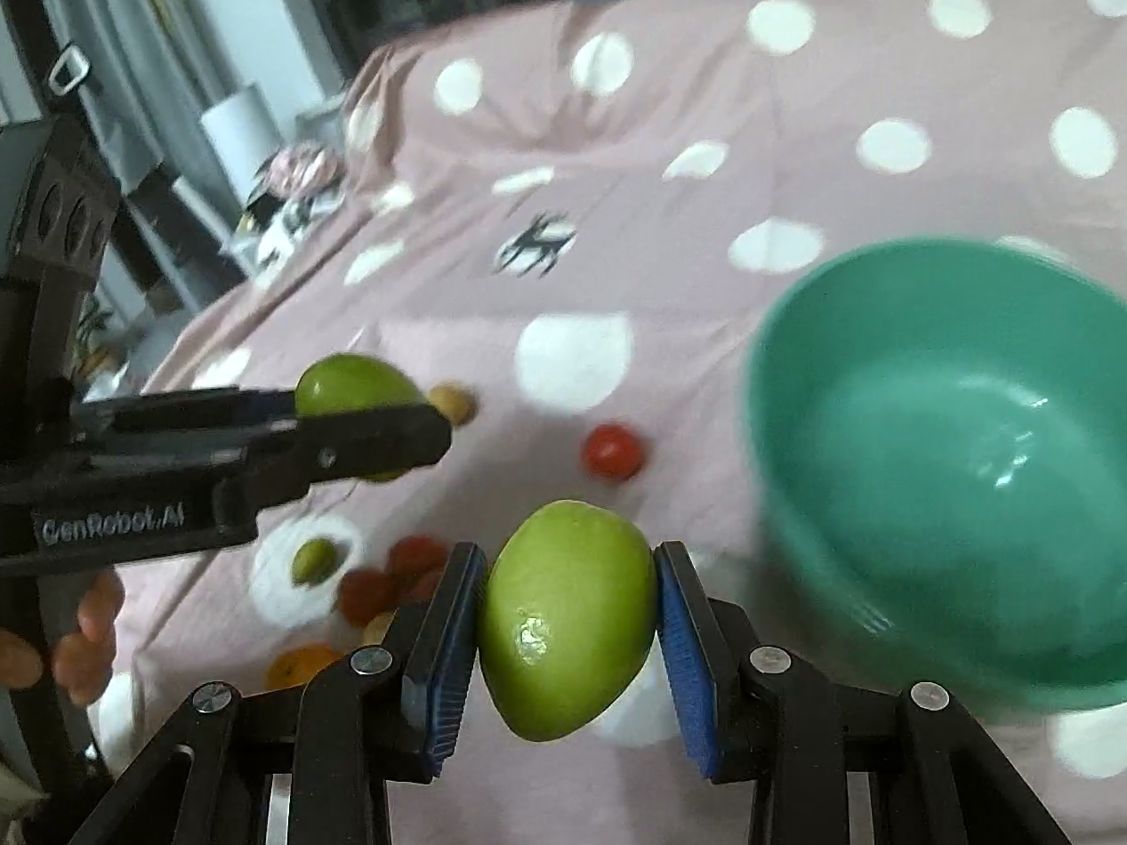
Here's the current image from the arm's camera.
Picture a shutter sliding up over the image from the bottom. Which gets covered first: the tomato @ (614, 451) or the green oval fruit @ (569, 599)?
The green oval fruit
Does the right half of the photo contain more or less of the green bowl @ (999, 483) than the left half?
More
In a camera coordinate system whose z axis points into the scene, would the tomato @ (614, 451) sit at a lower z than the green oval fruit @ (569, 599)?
No
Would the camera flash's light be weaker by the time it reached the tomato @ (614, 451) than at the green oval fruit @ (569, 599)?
Yes
